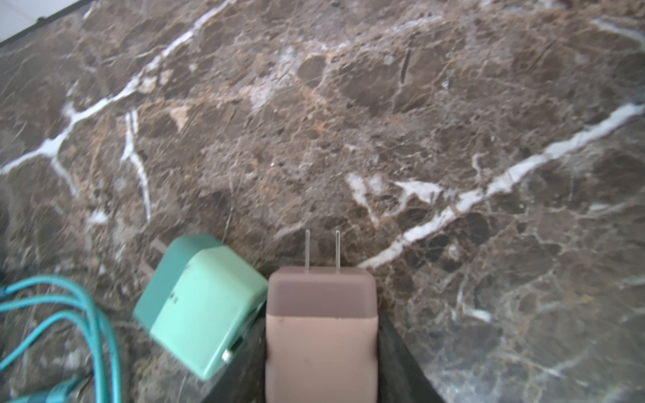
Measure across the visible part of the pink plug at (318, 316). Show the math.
Actual span: about 4.0 cm
Edges: (266, 316), (377, 316)
Span in the image = 377 - 266 = 111 px
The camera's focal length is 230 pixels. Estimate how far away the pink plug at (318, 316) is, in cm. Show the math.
Distance = focal length * actual span / span in the image = 230 * 4.0 / 111 = 8.3 cm
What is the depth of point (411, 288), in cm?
10.3
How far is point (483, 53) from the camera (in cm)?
10.7
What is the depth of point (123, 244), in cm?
13.7
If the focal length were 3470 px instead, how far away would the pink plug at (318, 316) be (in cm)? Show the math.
Distance = focal length * actual span / span in the image = 3470 * 4.0 / 111 = 125.0 cm
